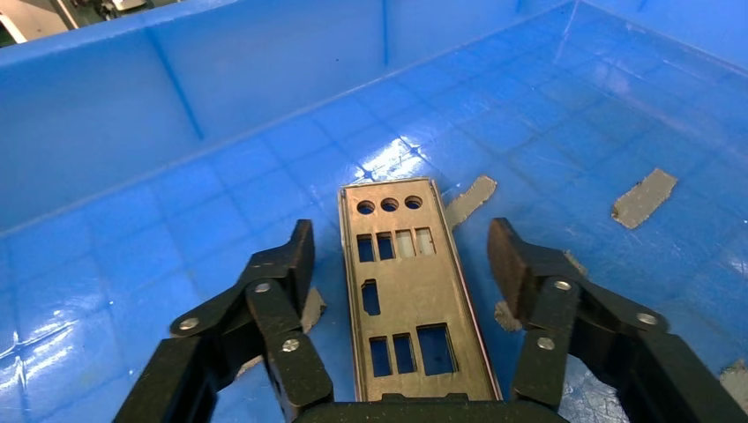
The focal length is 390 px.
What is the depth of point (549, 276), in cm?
12.2
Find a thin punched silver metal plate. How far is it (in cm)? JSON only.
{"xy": [419, 350], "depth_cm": 15.3}
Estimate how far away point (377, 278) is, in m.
0.174
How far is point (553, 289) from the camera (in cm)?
11.3
